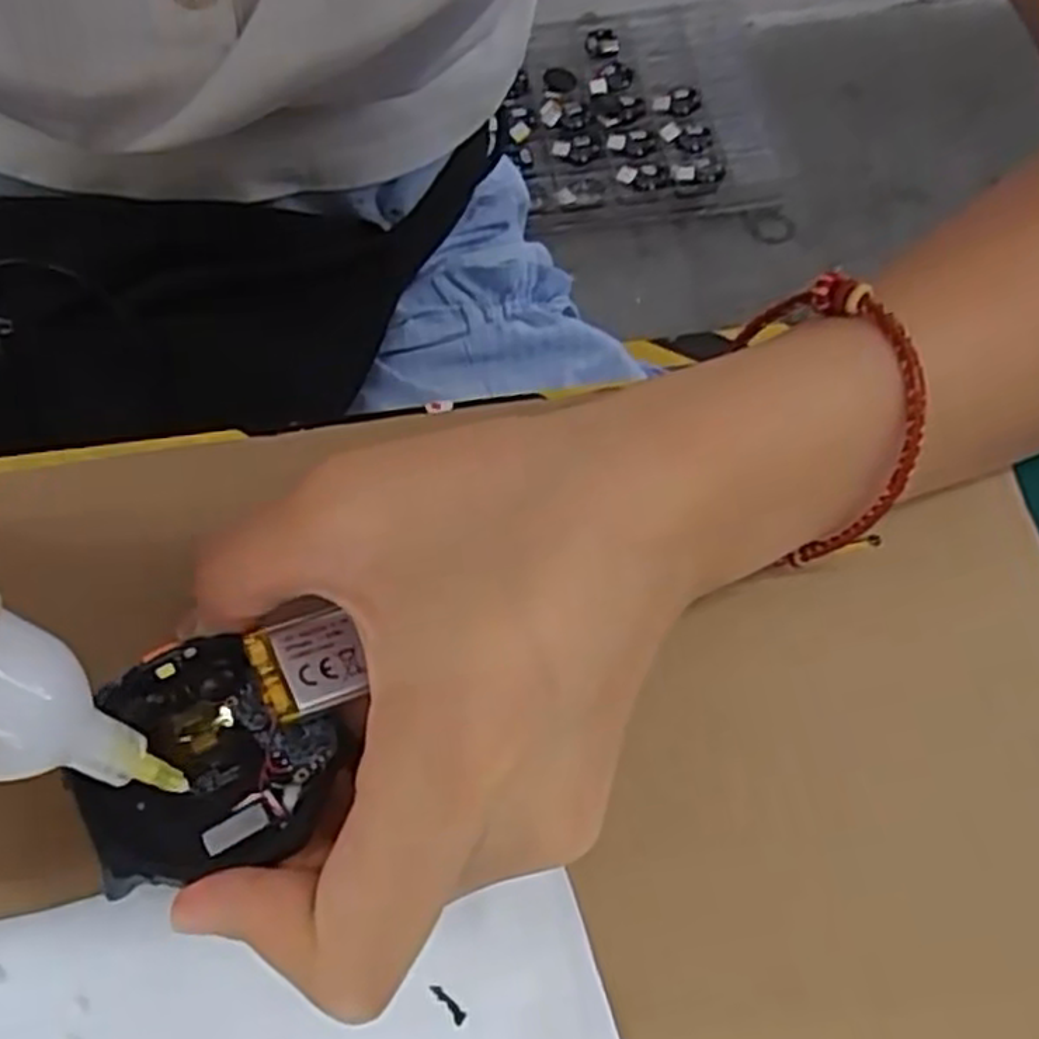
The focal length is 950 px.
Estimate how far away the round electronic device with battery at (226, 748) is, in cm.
18.8
